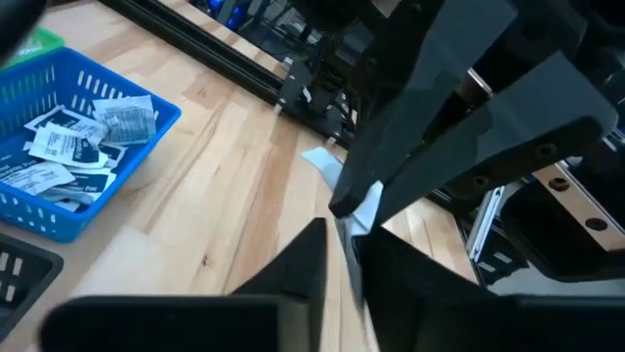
In this image, the spot at pixel (15, 259) is behind the small white packet at (366, 210) by roughly 92 mm.
The estimated depth of the blue bin at (68, 166) from the camera is 251 mm.
The range offset of the spot at pixel (342, 120) beyond the spot at pixel (412, 256) is 501 mm.
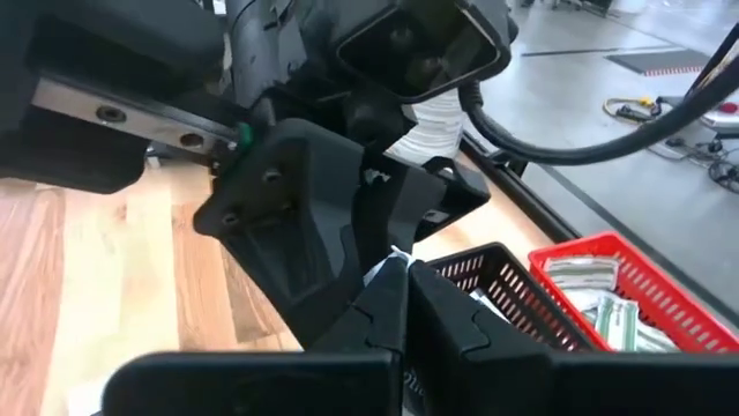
In this image, the black bin at (497, 283) is behind the spot at pixel (475, 59) by roughly 222 mm.
The estimated depth of the spot at pixel (126, 95) from the camera is 95 mm.
The range offset of the spot at pixel (532, 112) beyond the spot at pixel (178, 166) is 2126 mm.
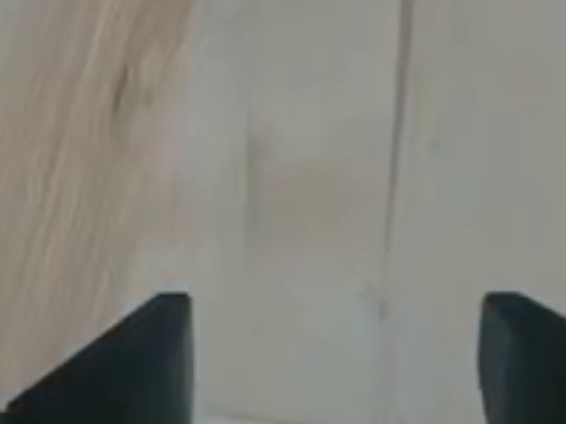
In this image, the spot at pixel (73, 4) is behind the spot at pixel (388, 246) by roughly 29 mm.
The estimated depth of the spot at pixel (278, 419) from the camera is 149 mm.
The range offset of the spot at pixel (99, 50) beyond the spot at pixel (535, 411) is 97 mm.
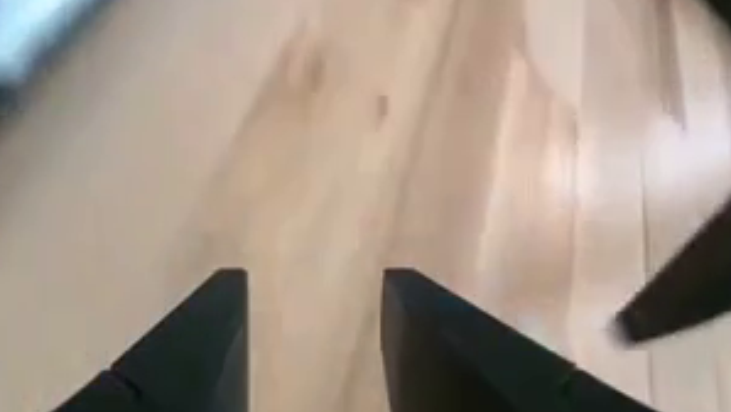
The estimated depth of the spot at pixel (643, 194) from the camera is 373 mm.
The range offset of the spot at pixel (101, 297) beyond the spot at pixel (224, 312) is 66 mm.
